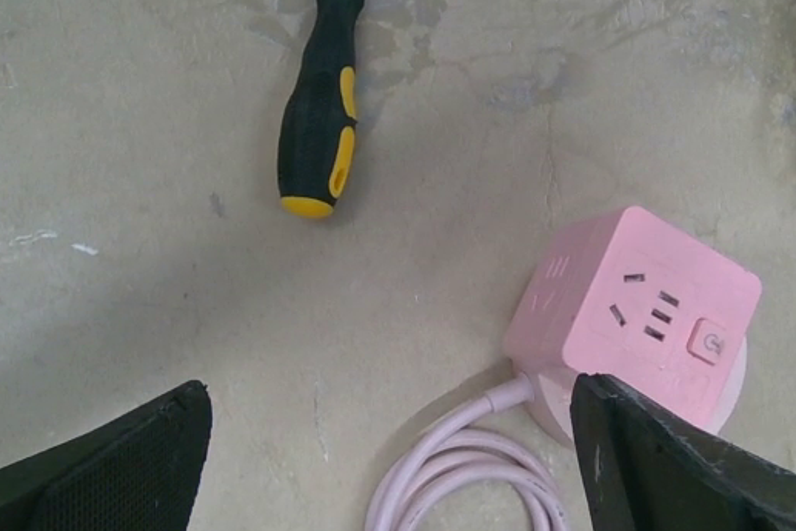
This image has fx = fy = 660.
Input: Suppose the arm on whichever side of the frame is closer handles the plug seen at column 636, row 305. Is that the left-side arm?
Output: No.
Input: Suppose a light puff of air blows the plug seen at column 636, row 305 slightly toward the camera's right. Do the plug seen at column 636, row 305 and the screwdriver seen at column 314, row 151 end up closer together or further apart?
Output: Further apart.
Input: A scan reads the image's pixels row by row starting from the bottom. Which does it reach first, the screwdriver seen at column 314, row 151 or the plug seen at column 636, row 305?
Output: The plug.
